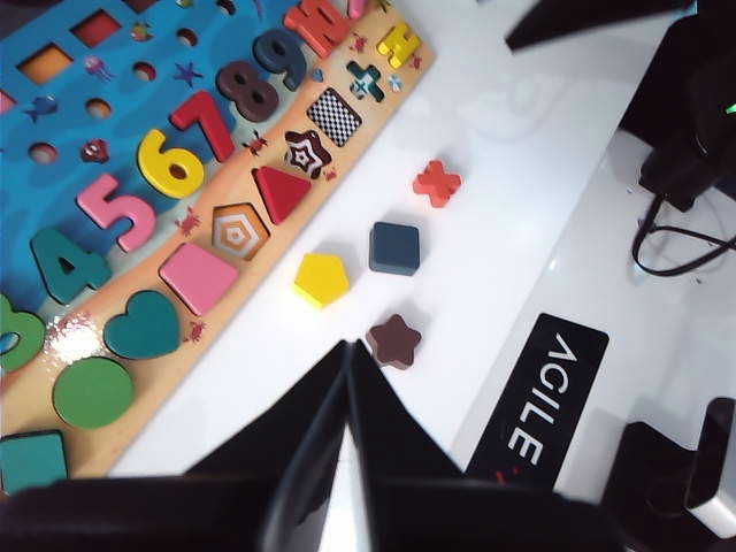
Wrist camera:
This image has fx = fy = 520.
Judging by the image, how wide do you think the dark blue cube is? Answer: 4.0 cm.
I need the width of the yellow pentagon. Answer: 3.9 cm.
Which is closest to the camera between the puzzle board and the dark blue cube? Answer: The puzzle board.
